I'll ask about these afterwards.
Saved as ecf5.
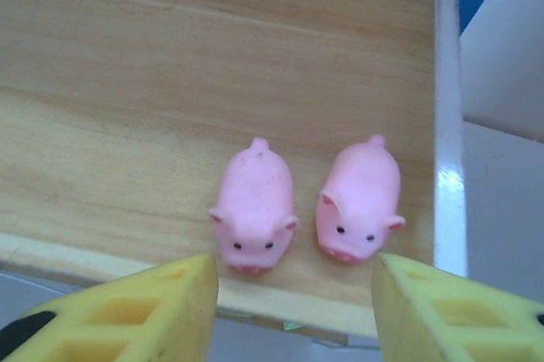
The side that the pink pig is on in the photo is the right.
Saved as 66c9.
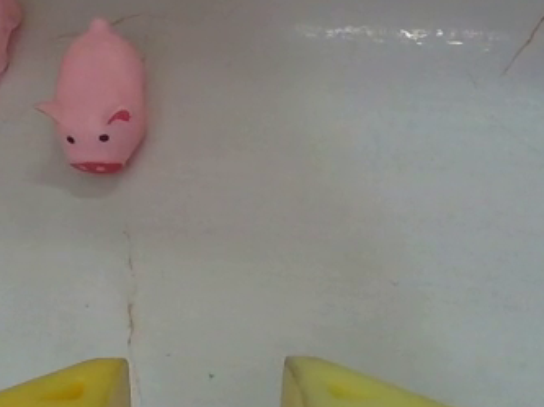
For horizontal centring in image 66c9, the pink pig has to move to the right.
